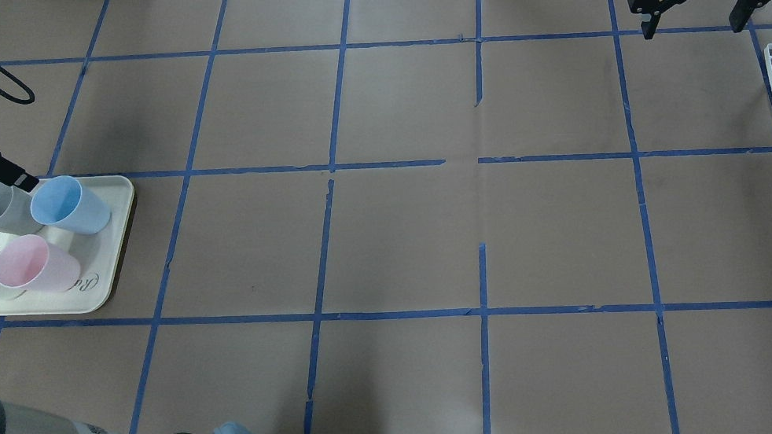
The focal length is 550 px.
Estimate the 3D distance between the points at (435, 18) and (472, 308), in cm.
52.7
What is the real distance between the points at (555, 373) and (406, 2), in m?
0.697
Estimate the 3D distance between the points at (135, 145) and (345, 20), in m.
0.421
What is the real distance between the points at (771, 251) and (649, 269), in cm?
17.9
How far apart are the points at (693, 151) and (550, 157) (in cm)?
22.5
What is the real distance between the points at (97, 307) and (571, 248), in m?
0.711
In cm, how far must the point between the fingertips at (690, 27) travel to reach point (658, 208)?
33.9
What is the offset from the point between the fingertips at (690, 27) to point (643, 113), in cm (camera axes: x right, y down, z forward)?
5.6, 5.5, 33.1
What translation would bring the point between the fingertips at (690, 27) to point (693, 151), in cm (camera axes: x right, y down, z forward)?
12.5, 11.9, 29.8
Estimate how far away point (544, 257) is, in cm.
81.4
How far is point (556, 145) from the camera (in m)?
0.890
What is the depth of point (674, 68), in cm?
94.1
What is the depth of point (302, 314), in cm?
79.9
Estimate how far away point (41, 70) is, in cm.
101.2
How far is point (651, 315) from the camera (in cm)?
77.0
